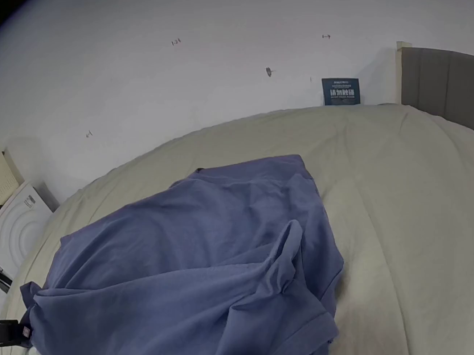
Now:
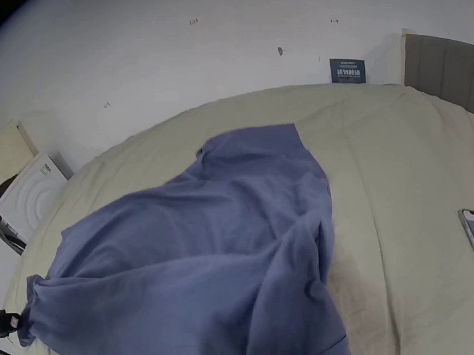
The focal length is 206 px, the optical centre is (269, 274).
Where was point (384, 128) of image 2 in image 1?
[401, 167]
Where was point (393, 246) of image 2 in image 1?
out of view
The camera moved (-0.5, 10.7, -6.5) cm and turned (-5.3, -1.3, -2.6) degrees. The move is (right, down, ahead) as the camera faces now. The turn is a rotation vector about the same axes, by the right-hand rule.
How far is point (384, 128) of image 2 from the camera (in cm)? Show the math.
Match in image 1: (401, 167)
Lens distortion: too large to triangulate
Depth: about 29.6 cm
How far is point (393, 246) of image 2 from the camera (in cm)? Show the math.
Match in image 1: out of view, so can't triangulate
Depth: about 18.5 cm
